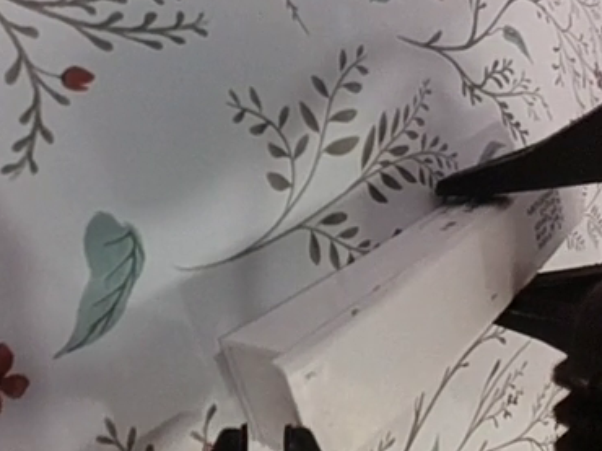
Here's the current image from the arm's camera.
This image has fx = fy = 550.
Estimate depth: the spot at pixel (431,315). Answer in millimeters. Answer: Approx. 124 mm.
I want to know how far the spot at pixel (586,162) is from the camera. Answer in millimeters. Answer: Approx. 124 mm.
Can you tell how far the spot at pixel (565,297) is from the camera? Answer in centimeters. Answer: Approx. 15.0 cm.
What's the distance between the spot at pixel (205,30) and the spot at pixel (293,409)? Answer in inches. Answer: Approx. 3.2 in.
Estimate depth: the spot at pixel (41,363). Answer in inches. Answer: Approx. 3.6 in.
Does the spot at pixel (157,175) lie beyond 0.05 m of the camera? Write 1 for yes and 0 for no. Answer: 1
